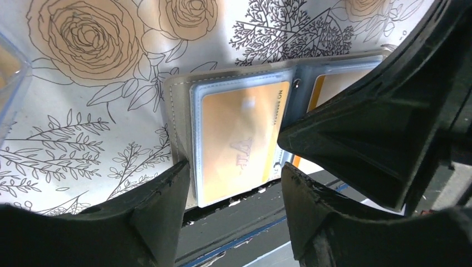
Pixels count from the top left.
How far forward along the gripper's pointing direction does the gold credit card @ x=241, y=112 sit relative to the gripper's fingertips?
Answer:
1.5 cm along the approach axis.
What's the sideways correction so the jaws line up with the gold credit card @ x=241, y=112?
Answer:
0.5 cm to the right, roughly.
